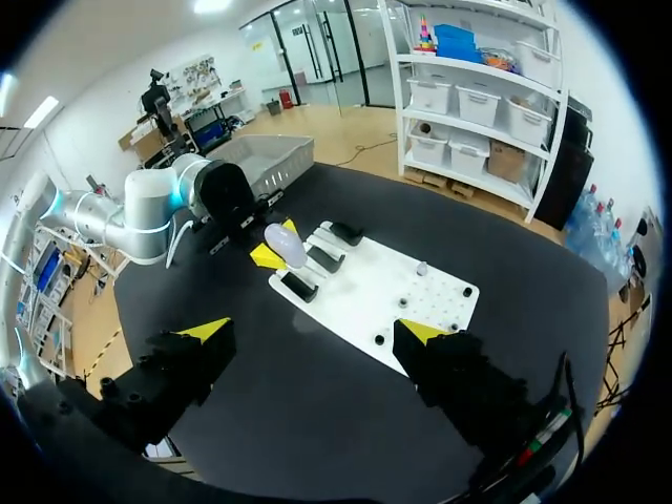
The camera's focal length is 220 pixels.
<question>Report the depth difference of point [328, 117] with respect to point [484, 154].</question>
<answer>191.5 cm</answer>
<question>If I'm looking through this camera, how far away is point [291, 293]?</question>
<answer>33.3 cm</answer>
<question>How far back from the lens is point [394, 66]?</question>
<answer>104.5 cm</answer>
<question>Tell me the distance from the camera to point [332, 392].</question>
<answer>23.2 cm</answer>
<question>I want to know how far point [400, 214] is from the camera.</question>
<answer>39.8 cm</answer>
<question>how far apart point [394, 66] and point [400, 214]</question>
<answer>132.4 cm</answer>
<question>Compute the depth of point [182, 149] in camera coordinates.</question>
<answer>194.9 cm</answer>
